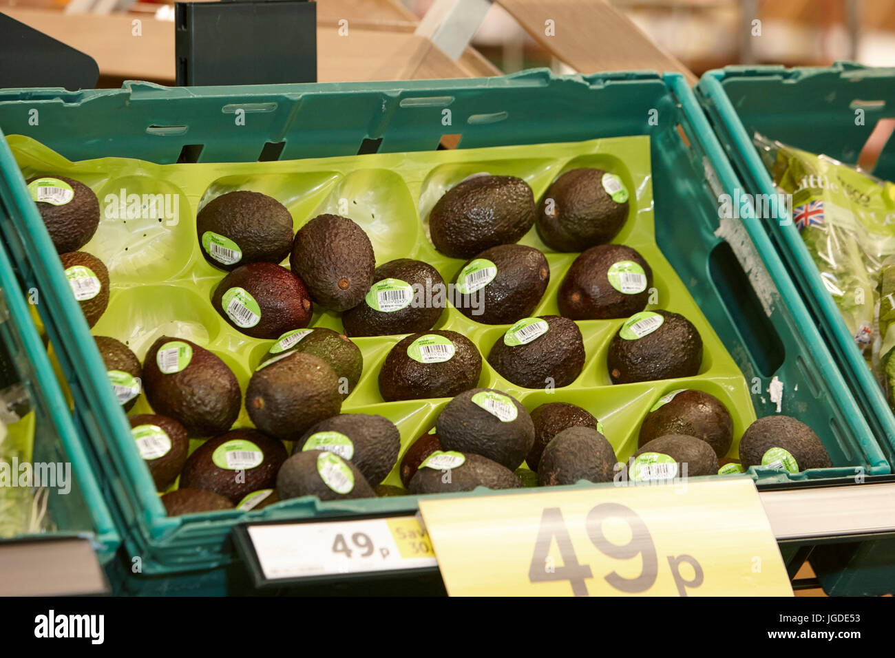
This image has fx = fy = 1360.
length the small white price label at x=341, y=547 please
Answer: approx. 130 millimetres
Tell me the width of the dark green avocado at x=398, y=301 in the real world.
Answer: approx. 77 millimetres
Length of the avocado at x=460, y=473 (longest side)?
Answer: approx. 89 millimetres
From end to end, how long is the dark green avocado at x=398, y=301?
Answer: approx. 111 millimetres
